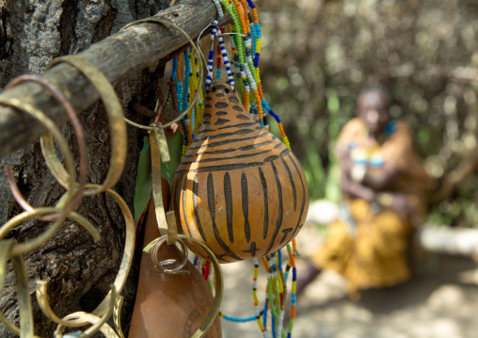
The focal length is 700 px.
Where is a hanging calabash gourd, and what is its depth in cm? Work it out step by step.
Pixel: (238, 185)
Endpoints: (215, 83), (255, 256)
Size in pixels = sqrt((255 - 215)^2 + (256 - 83)^2) = 178 px
Real size ≈ 14.0 cm
Distance from the camera = focal length * real size / size in pixels = 700 * 14.0 / 178 = 55.1 cm
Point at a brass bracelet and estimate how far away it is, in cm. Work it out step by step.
Pixel: (112, 119)
Endpoints: (86, 59), (119, 179)
Size in pixels = sqrt((119 - 86)^2 + (179 - 59)^2) = 124 px
Real size ≈ 7.5 cm
Distance from the camera = focal length * real size / size in pixels = 700 * 7.5 / 124 = 42.3 cm
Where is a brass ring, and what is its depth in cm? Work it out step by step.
Pixel: (50, 148)
Endpoints: (44, 78), (67, 214)
Size in pixels = sqrt((67 - 44)^2 + (214 - 78)^2) = 138 px
Real size ≈ 8.5 cm
Distance from the camera = focal length * real size / size in pixels = 700 * 8.5 / 138 = 43.1 cm
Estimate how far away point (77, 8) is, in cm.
56.4
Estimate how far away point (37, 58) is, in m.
0.559
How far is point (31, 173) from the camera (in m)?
0.563
